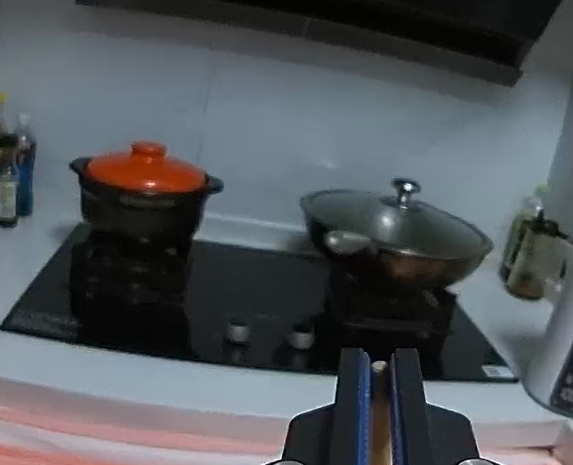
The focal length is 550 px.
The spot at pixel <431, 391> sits 28.4 inches from the camera.
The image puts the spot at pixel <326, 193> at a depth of 39.4 inches.
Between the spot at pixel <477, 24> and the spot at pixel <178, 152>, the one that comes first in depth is the spot at pixel <477, 24>.
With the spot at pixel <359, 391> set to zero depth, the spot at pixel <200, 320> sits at 27.5 inches.
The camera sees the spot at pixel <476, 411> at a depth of 26.8 inches.
